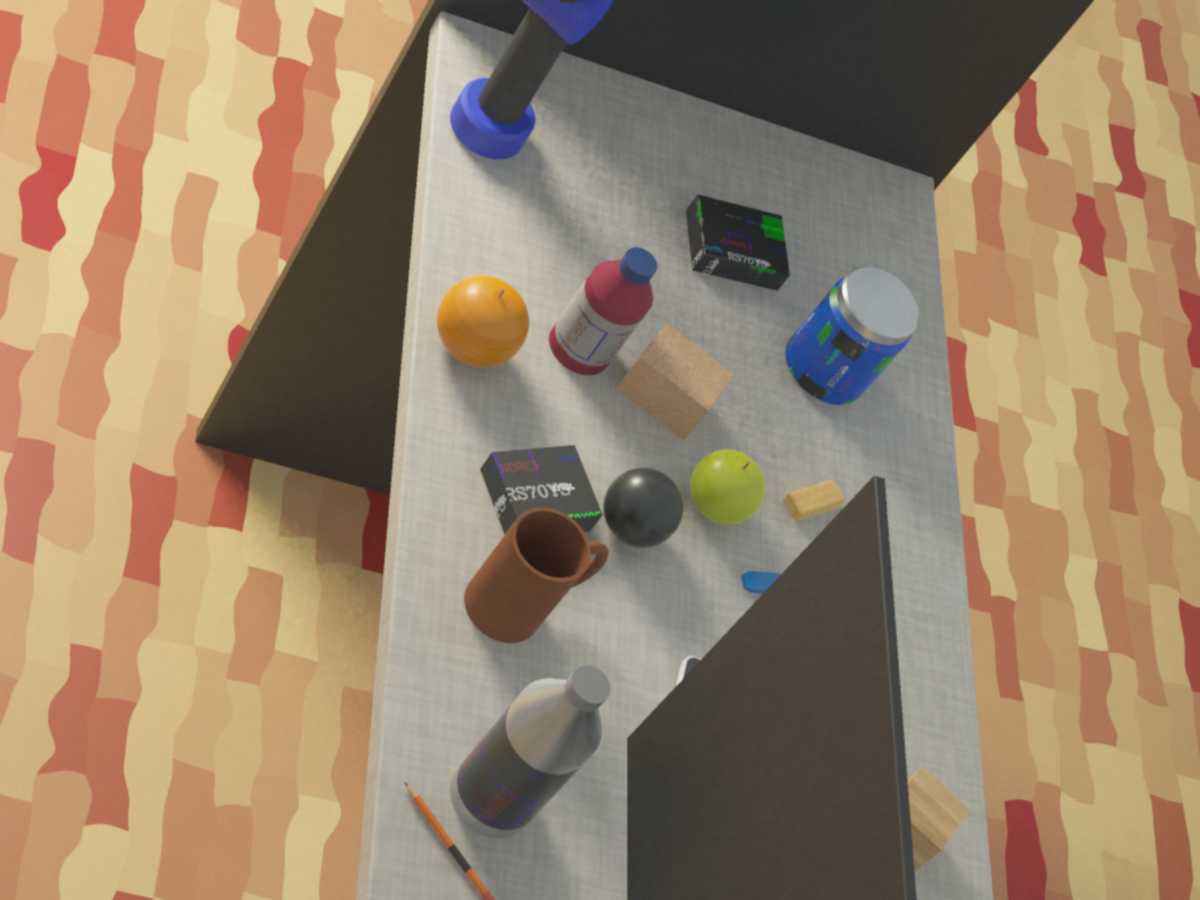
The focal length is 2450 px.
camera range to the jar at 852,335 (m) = 2.17
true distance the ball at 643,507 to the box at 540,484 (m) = 0.09
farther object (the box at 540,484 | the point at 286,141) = point at 286,141
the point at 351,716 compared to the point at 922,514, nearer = point at 922,514
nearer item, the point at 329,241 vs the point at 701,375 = point at 701,375
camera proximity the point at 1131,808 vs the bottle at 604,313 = bottle at 604,313
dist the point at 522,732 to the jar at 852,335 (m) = 0.59
